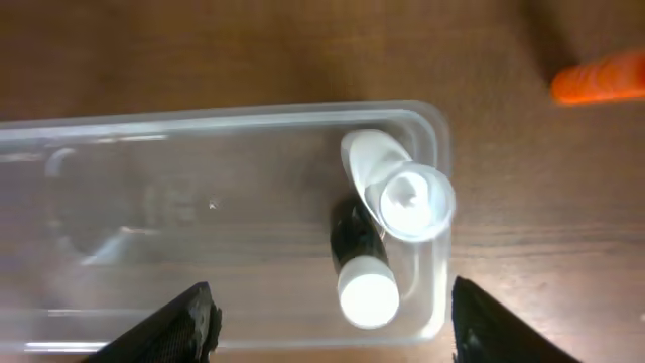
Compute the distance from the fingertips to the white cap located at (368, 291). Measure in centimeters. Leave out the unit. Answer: 7
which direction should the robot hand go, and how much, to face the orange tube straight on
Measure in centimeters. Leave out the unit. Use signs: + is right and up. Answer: 18, 4
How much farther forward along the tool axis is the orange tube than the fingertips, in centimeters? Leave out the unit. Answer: 14
